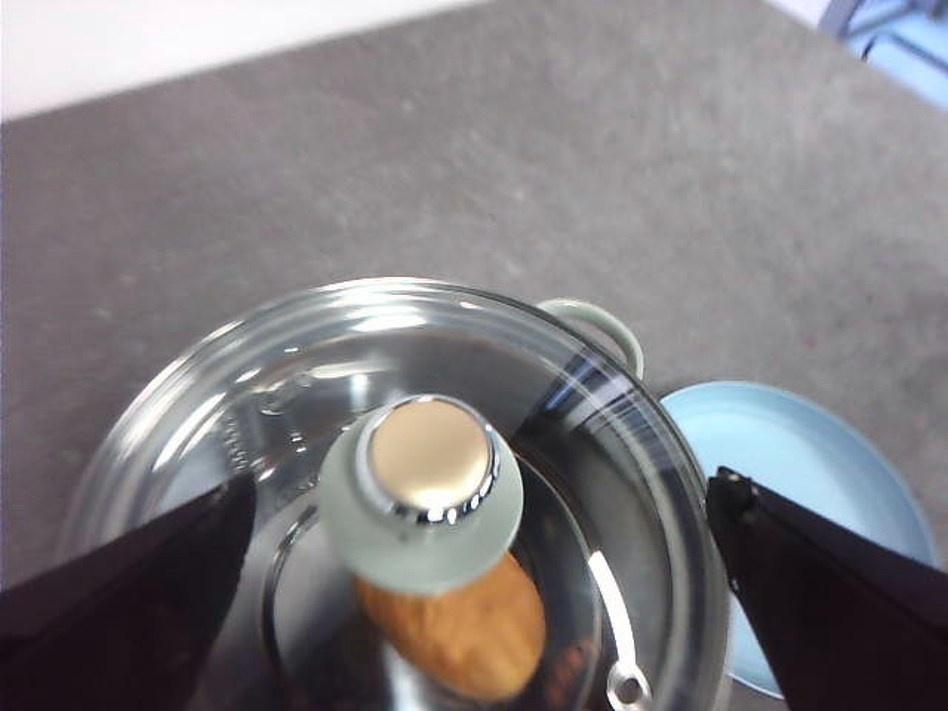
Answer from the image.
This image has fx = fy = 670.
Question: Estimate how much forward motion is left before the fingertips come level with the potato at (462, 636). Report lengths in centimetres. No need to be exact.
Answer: Roughly 10 cm.

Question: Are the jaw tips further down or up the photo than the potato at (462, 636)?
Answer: Up.

